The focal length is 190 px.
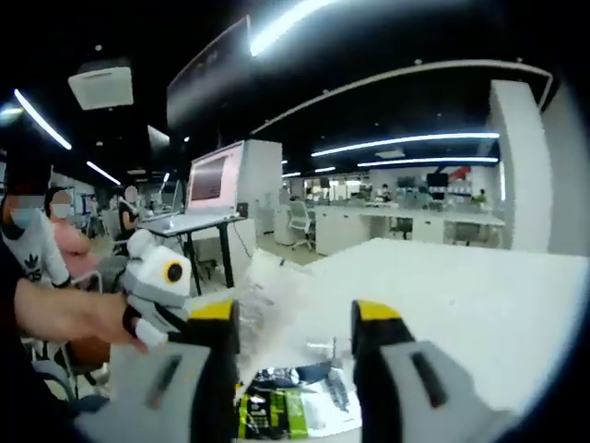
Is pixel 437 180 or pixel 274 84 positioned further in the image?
pixel 437 180

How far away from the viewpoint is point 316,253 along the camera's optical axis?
3183 millimetres

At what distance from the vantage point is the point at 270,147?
4601 millimetres

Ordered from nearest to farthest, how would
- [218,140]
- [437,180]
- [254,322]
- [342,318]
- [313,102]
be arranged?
1. [254,322]
2. [342,318]
3. [218,140]
4. [313,102]
5. [437,180]

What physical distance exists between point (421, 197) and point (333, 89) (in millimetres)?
3121

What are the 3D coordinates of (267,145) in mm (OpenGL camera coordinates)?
(-642, 1825, -4549)

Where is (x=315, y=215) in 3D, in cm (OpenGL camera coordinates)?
(35.1, 5.4, -308.2)

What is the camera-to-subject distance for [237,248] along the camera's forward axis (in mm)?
1941

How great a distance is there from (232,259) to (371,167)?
422.1 cm

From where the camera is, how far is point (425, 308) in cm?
30.1

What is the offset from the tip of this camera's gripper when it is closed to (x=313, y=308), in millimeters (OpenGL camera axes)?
(31, -133, -246)

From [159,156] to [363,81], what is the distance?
2.668 meters

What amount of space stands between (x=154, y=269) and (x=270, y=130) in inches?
181.88

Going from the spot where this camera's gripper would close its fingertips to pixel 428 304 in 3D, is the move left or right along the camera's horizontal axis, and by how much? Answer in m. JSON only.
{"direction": "right", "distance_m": 0.280}

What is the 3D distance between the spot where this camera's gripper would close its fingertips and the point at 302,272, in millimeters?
19

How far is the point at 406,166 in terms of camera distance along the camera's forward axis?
4.218m

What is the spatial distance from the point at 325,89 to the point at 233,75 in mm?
2677

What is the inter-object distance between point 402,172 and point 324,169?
2097 mm

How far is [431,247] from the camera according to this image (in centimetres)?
70.9

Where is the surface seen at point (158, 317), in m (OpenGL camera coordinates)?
(-0.126, -0.091, -0.131)

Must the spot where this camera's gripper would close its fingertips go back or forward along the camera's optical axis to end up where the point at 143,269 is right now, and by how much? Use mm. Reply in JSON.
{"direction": "forward", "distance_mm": 22}

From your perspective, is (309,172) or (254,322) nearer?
(254,322)

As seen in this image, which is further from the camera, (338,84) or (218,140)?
(338,84)

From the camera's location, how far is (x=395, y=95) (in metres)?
2.337

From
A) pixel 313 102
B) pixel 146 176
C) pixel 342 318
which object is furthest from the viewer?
pixel 146 176

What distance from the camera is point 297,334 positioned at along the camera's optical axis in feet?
0.955

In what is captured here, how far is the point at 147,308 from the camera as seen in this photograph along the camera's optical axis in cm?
13.0
